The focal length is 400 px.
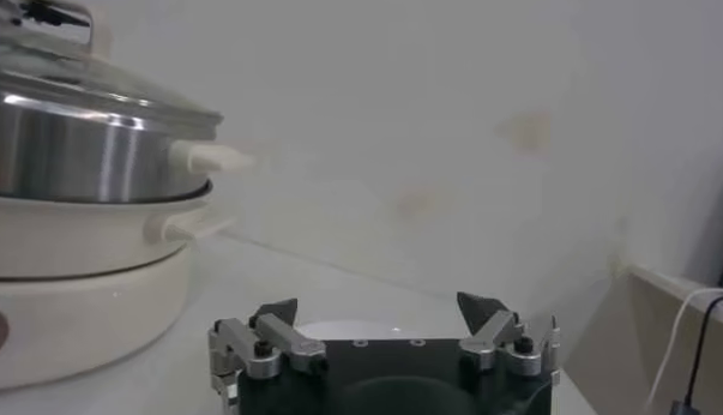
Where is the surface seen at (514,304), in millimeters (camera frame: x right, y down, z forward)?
(276, 173, 706)

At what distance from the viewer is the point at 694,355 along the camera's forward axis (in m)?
0.50

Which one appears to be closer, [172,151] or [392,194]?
[172,151]

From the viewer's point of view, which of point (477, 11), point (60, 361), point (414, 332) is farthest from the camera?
point (477, 11)

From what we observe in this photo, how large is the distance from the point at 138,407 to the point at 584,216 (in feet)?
2.23

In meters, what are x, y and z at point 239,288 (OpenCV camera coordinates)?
(-0.165, 0.109, 0.530)

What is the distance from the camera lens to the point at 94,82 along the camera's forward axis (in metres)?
0.27

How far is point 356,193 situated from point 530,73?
34.6cm

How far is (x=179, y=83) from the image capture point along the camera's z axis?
699 mm

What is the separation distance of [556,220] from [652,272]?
0.547 ft

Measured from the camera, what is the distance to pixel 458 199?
0.68 m

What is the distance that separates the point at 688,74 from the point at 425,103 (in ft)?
1.37

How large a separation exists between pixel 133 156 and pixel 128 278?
0.10 metres

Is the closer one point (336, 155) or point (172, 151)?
point (172, 151)

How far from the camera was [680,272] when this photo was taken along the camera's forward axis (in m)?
0.68

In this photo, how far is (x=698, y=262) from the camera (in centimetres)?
67.1

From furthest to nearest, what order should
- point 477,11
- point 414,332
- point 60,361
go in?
1. point 477,11
2. point 414,332
3. point 60,361

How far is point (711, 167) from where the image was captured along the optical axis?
2.113 ft

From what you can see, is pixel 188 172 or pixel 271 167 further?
pixel 271 167

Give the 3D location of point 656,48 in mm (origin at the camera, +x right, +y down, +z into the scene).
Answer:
(466, -251, 620)

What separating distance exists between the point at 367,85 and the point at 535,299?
0.48 meters

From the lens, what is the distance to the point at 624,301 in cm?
69.0

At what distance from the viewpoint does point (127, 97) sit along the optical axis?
0.902 feet
